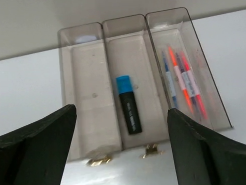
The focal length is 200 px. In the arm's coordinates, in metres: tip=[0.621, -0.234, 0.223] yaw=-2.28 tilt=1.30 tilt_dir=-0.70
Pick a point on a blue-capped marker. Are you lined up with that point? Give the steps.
Blue-capped marker: pixel (128, 104)
Spot straight below the gripper: (128, 146)
Offset right in the image ≈ 0.001 m
Offset up in the image ≈ 0.065 m
Image right, in the arm's axes = (cos(yaw), sin(yaw)) = (cos(-2.28), sin(-2.28)) = (-0.651, -0.759)
Image up, in the arm's axes = (-sin(yaw), cos(yaw)) = (0.759, -0.651)
Move = offset right * image right + offset up * image up = 0.001 * (-0.651, -0.759) + 0.065 * (0.759, -0.651) = (0.049, -0.043) m
Target = tip + move = (0.621, -0.234) + (0.049, -0.043) = (0.670, -0.277) m
Length of the move = sqrt(0.049^2 + (-0.043)^2) = 0.065 m
Lined up (within 0.02 m)? 0.065 >= 0.02, so no
